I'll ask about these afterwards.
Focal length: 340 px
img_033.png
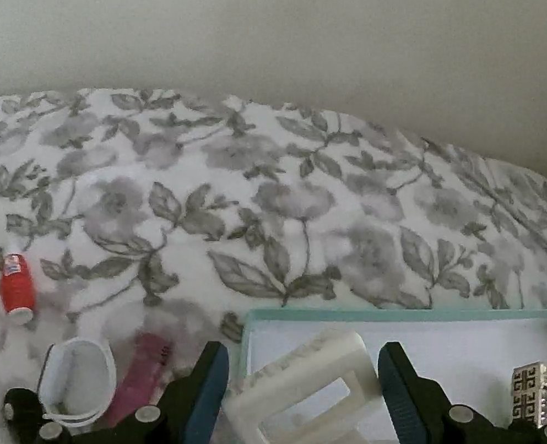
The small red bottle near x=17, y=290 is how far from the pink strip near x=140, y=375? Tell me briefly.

It comes to 11.6 centimetres.

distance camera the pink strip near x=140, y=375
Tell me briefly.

Depth: 17.9 centimetres.

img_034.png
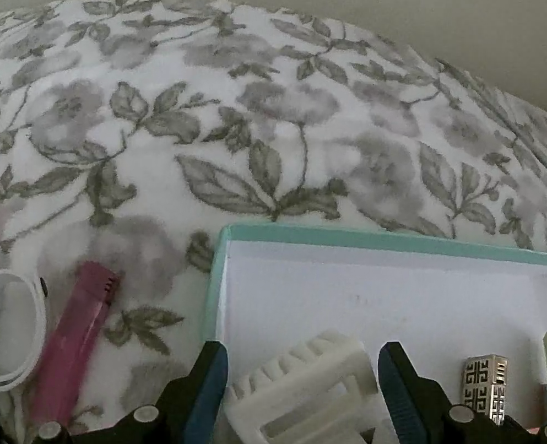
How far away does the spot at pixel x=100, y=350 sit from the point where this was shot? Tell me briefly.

That's 13.2 centimetres.

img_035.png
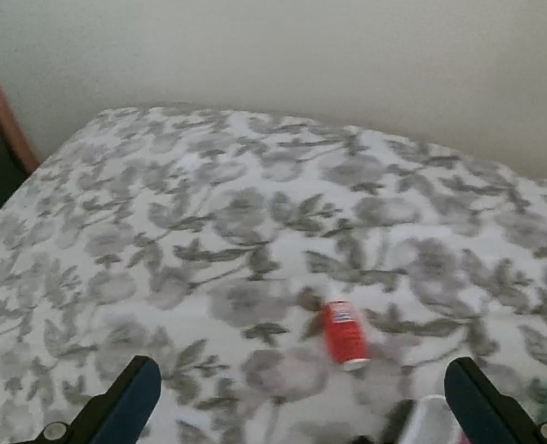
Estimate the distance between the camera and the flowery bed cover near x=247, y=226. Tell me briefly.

Estimated at 35.7 centimetres.

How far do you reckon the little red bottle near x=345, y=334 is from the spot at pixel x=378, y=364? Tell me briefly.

Straight line: 3.7 centimetres.

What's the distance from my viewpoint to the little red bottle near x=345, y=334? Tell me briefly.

It's about 24.0 centimetres away.

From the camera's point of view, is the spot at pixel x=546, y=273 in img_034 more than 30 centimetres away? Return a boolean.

False

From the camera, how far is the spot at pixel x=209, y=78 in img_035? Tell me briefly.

Estimated at 54.8 centimetres.

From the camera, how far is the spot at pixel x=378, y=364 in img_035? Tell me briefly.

Depth: 23.5 centimetres.

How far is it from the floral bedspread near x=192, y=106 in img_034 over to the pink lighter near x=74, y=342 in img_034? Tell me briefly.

Estimated: 15.8 centimetres.

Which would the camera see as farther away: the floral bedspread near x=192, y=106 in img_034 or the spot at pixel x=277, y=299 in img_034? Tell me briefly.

The floral bedspread near x=192, y=106 in img_034 lies farther out.

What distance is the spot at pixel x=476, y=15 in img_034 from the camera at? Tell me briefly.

Approximately 29.7 centimetres.

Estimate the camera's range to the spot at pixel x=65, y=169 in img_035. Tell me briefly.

54.5 centimetres.

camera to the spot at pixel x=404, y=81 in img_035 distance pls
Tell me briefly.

Around 40.0 centimetres.

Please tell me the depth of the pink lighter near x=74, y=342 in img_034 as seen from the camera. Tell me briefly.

12.5 centimetres, roughly.

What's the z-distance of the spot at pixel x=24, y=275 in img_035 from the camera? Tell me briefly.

Somewhere near 38.0 centimetres.

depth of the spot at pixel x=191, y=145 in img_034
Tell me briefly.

The depth is 19.3 centimetres.

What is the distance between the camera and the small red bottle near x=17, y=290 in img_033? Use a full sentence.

The camera is 19.1 centimetres from the small red bottle near x=17, y=290 in img_033.

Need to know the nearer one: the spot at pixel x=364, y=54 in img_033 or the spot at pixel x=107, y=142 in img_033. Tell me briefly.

It's the spot at pixel x=107, y=142 in img_033.

